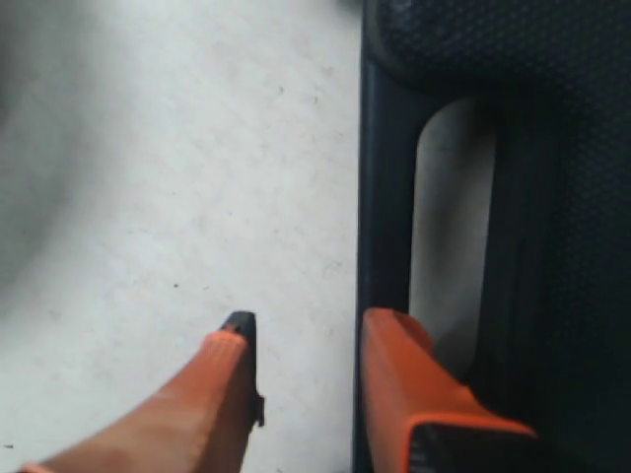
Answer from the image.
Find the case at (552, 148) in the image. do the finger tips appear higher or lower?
lower
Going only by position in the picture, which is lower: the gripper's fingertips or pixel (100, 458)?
pixel (100, 458)
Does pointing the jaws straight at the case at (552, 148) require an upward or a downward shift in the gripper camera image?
up
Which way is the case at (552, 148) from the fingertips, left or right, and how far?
right: 1.9 inches
